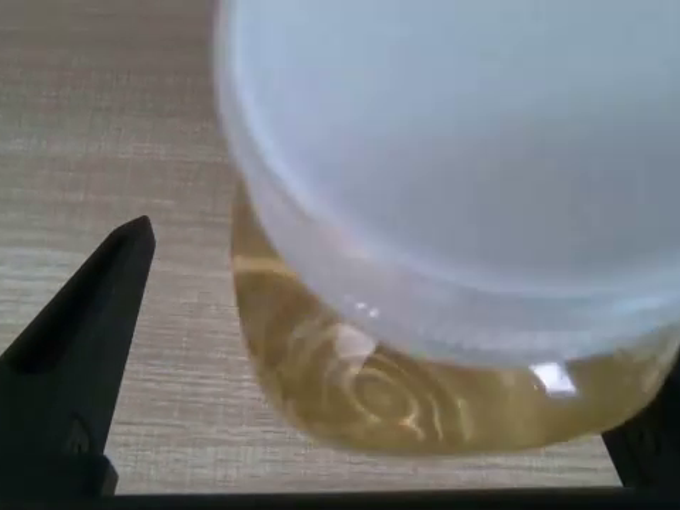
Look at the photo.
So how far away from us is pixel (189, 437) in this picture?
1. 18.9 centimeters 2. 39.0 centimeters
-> 1. 18.9 centimeters
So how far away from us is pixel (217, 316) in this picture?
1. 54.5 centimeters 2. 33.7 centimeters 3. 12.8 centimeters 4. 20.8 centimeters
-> 4. 20.8 centimeters
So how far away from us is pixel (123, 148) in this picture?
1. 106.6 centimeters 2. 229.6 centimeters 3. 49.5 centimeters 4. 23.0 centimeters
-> 4. 23.0 centimeters
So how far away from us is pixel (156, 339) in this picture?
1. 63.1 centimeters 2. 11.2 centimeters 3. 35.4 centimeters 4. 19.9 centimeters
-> 4. 19.9 centimeters
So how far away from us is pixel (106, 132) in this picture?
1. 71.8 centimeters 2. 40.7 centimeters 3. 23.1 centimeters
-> 3. 23.1 centimeters
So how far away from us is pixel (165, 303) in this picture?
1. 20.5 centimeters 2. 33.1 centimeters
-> 1. 20.5 centimeters
